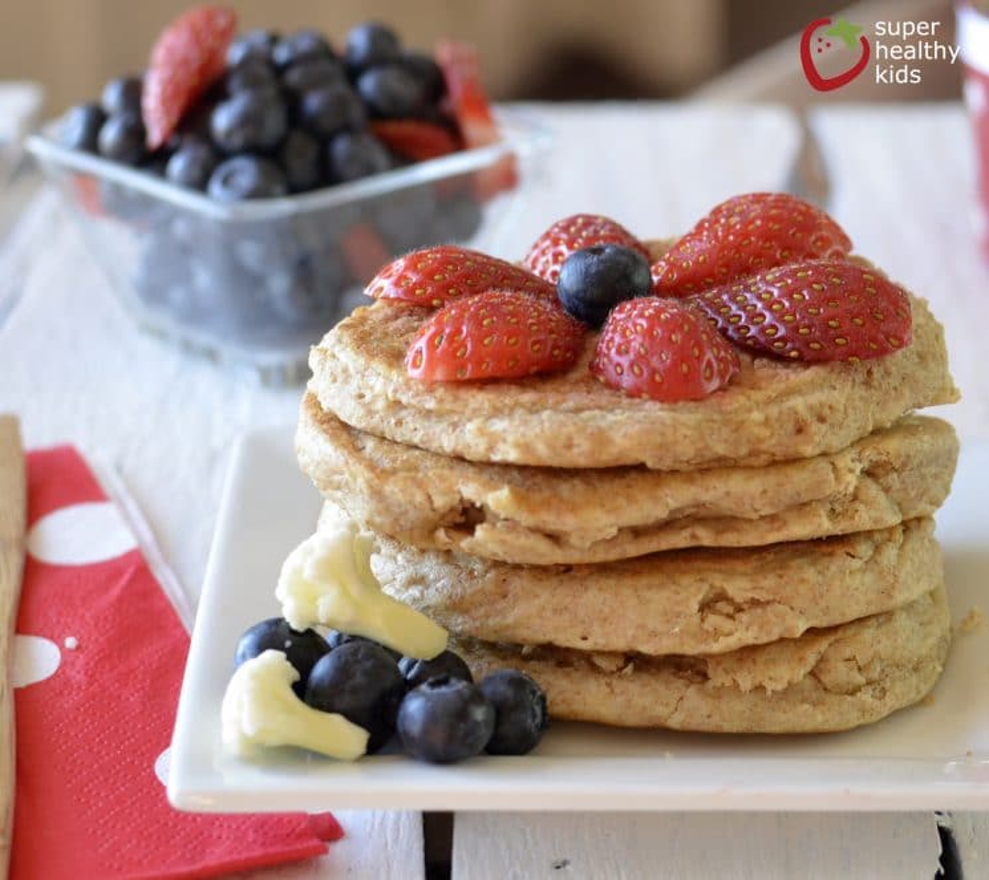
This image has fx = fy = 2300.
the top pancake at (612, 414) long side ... 102 millimeters
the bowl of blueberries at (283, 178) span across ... 114 millimeters
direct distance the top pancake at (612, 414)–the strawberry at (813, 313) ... 40 millimeters
